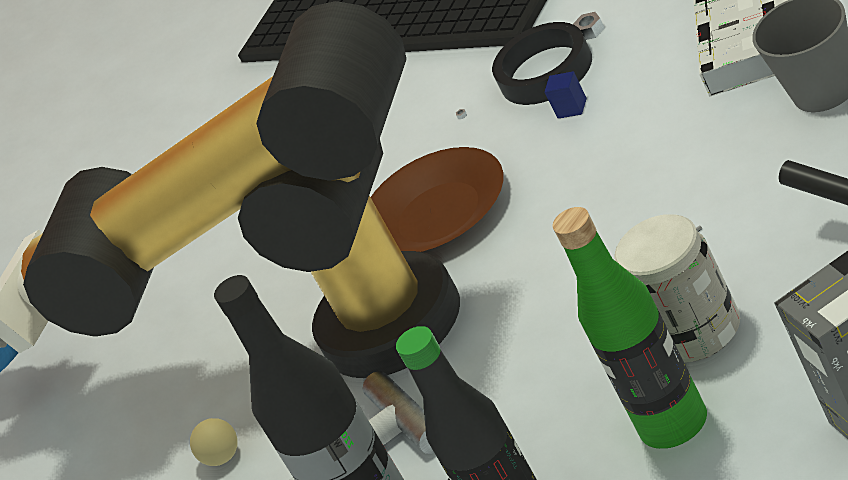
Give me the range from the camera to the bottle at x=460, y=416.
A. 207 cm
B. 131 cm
A
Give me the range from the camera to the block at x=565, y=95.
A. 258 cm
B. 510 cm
A
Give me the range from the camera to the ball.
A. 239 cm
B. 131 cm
A
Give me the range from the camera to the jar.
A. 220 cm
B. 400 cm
A
